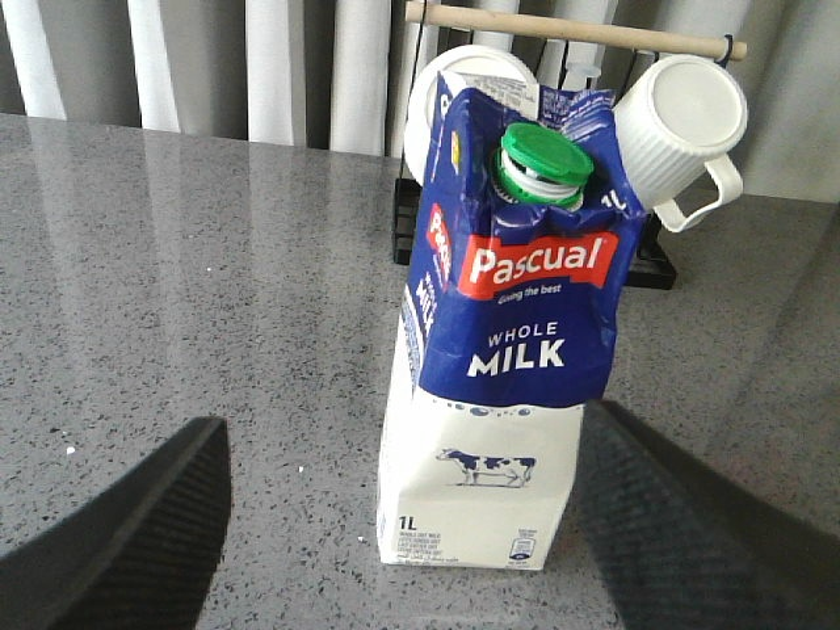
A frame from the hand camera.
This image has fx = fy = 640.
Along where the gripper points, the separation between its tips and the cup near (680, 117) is 13.0 inches.
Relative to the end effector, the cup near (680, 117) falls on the right.
